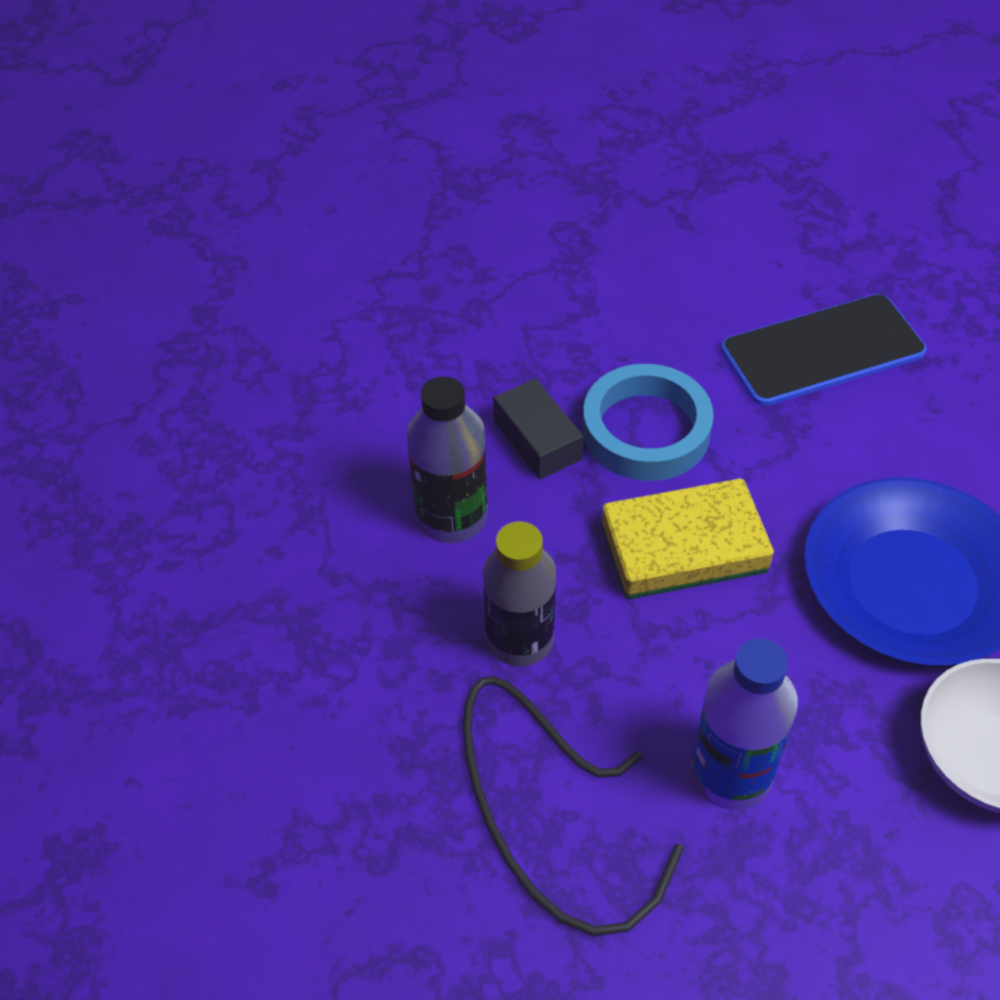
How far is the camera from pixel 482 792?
88.3 cm

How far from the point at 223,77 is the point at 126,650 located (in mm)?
673

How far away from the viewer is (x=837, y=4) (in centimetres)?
142.5

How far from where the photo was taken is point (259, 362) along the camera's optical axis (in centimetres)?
112.6

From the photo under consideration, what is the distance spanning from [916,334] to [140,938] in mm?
761

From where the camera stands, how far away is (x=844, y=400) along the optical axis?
1.091 meters

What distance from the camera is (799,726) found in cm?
91.4

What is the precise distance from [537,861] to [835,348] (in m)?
0.507

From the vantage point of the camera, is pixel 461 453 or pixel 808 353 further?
pixel 808 353

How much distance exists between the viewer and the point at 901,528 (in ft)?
3.305

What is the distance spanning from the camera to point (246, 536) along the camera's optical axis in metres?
1.017

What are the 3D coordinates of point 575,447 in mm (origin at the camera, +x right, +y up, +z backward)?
(58, 41, -1039)

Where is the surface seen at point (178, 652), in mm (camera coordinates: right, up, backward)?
(-229, -109, -957)

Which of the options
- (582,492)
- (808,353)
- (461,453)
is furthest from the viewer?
(808,353)

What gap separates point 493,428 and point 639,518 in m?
0.157

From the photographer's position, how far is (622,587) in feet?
3.215

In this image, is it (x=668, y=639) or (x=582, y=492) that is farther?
(x=582, y=492)
